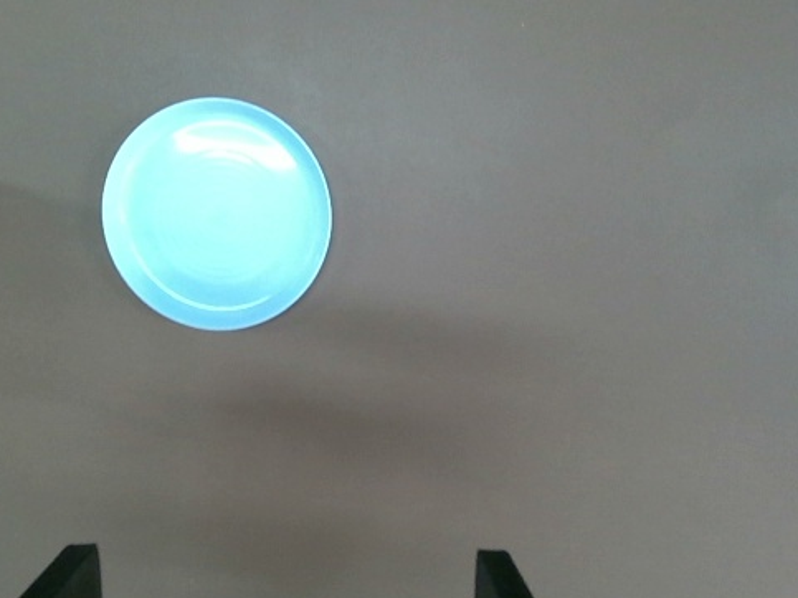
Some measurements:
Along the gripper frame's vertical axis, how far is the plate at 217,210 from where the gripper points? It's 118 mm up in the gripper's frame.
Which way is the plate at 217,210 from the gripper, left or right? That's left.
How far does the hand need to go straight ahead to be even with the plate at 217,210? 385 mm from the fingertips.
